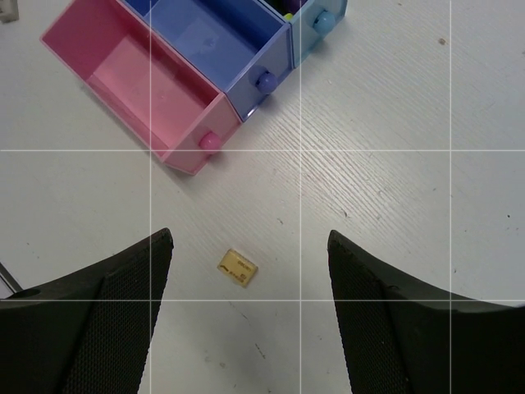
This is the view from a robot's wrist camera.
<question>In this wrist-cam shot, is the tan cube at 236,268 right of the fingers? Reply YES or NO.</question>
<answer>NO</answer>
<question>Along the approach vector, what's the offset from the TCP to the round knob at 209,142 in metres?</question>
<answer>0.139 m along the approach axis.</answer>
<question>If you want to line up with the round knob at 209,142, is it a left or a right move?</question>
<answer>Looks like left.</answer>
